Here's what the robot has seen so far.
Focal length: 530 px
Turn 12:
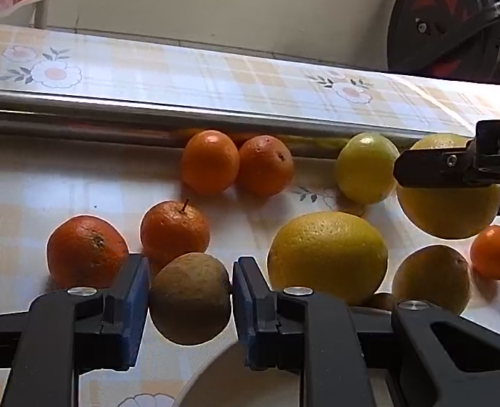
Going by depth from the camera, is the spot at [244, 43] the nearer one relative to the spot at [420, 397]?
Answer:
no
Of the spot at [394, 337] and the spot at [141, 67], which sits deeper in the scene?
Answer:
the spot at [141, 67]
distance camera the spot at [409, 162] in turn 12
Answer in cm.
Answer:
24.7 cm
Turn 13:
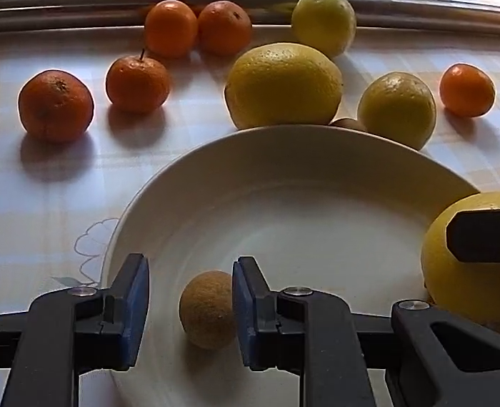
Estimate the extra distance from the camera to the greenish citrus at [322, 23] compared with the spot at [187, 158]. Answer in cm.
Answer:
11.3 cm
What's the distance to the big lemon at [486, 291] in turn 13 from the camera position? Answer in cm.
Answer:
19.2 cm
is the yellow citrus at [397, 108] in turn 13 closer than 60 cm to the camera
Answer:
yes
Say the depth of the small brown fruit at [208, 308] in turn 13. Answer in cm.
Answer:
18.2 cm
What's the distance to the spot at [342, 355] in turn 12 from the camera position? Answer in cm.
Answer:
8.4 cm
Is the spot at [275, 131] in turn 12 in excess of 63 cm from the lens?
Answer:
no
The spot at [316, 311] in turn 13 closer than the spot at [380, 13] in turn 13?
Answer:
yes
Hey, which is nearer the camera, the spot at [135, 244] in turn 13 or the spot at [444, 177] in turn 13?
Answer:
the spot at [135, 244] in turn 13
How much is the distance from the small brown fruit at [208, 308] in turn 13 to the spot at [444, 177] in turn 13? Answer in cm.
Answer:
14.9 cm
